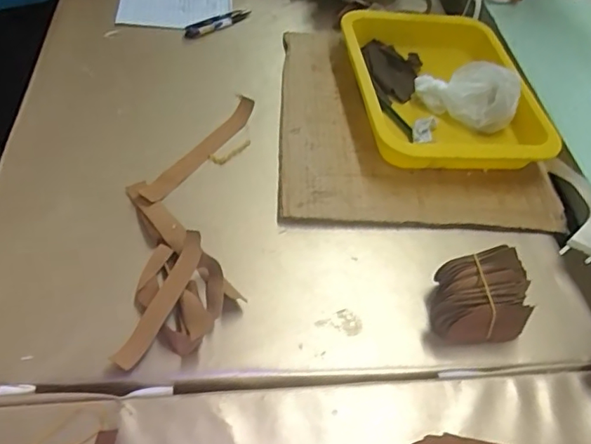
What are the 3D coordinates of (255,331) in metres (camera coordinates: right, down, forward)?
(-0.030, 0.084, 0.405)

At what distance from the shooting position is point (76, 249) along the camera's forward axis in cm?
43.4

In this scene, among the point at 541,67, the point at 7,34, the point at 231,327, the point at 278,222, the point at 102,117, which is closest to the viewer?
the point at 231,327

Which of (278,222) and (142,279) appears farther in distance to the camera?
(278,222)

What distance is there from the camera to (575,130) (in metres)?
0.871

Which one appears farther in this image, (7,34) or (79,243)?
(7,34)

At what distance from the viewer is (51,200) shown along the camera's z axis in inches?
18.15

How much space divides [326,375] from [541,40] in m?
0.667

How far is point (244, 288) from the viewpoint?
42.1 centimetres

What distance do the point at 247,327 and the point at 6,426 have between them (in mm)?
171

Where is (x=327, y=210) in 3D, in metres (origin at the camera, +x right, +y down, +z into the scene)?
(0.029, -0.011, 0.479)

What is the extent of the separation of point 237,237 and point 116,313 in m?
0.113

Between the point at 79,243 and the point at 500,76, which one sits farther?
the point at 500,76

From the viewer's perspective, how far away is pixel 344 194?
19.33 inches

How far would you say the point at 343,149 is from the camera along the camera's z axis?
20.90 inches

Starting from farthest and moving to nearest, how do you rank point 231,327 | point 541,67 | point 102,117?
1. point 541,67
2. point 102,117
3. point 231,327

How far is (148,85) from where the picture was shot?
55.9cm

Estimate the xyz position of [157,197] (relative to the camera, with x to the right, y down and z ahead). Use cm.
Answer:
(-12.2, -2.2, 46.9)

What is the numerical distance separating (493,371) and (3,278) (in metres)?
0.383

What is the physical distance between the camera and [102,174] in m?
0.485

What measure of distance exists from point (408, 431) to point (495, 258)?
14.8cm

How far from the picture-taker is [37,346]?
0.375m

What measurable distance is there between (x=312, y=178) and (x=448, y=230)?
0.442 feet
